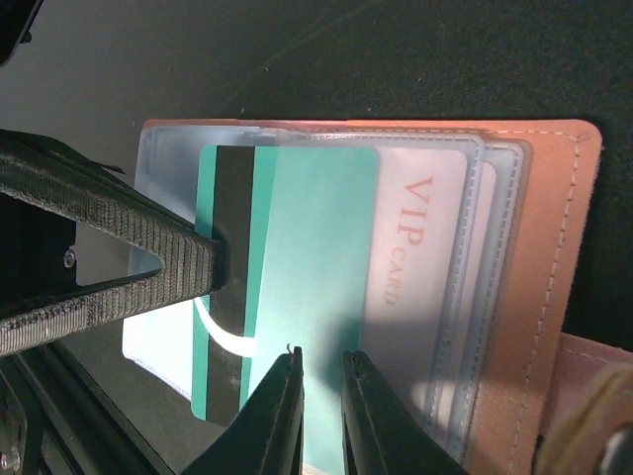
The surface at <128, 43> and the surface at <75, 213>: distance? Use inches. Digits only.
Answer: 4.9
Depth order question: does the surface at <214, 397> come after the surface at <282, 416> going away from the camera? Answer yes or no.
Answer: Yes
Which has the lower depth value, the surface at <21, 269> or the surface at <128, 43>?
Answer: surface at <21, 269>
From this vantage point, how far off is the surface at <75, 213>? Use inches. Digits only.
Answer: 4.1
